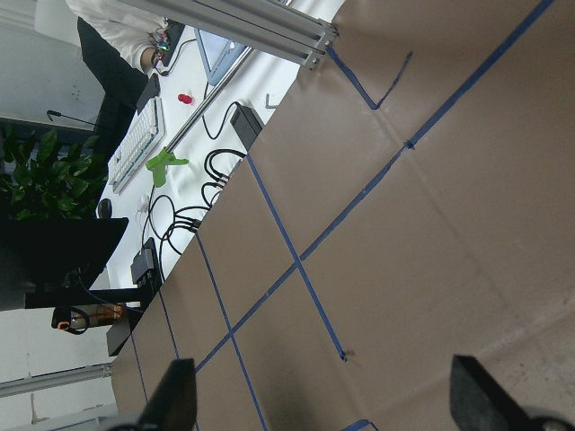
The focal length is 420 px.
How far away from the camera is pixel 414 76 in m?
0.501

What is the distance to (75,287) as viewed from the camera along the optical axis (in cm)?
115.1

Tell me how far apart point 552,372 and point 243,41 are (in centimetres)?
50.2

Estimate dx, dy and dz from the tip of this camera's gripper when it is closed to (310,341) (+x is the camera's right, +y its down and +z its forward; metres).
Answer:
(0.020, 0.131, 0.466)

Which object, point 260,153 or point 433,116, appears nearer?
point 433,116

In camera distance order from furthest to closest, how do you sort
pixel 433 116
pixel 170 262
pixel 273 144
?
pixel 170 262 > pixel 273 144 > pixel 433 116

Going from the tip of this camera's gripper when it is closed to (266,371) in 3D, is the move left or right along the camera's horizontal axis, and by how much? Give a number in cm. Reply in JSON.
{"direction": "left", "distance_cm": 5.1}

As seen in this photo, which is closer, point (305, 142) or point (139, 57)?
point (305, 142)

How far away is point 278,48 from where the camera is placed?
0.570m

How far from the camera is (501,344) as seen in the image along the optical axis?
0.416 m

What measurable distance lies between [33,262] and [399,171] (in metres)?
0.940

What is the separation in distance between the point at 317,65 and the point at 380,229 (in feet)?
0.874

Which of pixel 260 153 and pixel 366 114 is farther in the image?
pixel 260 153

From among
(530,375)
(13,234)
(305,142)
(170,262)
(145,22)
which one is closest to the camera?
(530,375)

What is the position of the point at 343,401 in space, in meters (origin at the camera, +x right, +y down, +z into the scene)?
(0.074, 0.256, 0.573)

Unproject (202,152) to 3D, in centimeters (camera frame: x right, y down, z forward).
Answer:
(-21.8, -15.9, 104.8)

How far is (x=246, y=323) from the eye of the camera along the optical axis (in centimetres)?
75.4

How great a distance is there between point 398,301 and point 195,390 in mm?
398

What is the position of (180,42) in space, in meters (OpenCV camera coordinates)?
(-0.305, -0.483, 1.165)

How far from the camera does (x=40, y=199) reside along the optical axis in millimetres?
2735

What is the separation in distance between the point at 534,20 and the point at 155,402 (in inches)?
18.29

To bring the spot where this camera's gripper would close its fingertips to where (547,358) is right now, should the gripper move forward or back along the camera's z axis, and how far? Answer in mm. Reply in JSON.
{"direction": "forward", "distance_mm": 224}

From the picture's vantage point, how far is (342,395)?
1.886ft

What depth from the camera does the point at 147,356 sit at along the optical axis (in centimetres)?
109.1

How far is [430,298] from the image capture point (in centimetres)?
47.6

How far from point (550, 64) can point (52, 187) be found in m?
2.977

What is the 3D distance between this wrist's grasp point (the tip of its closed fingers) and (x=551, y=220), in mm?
327
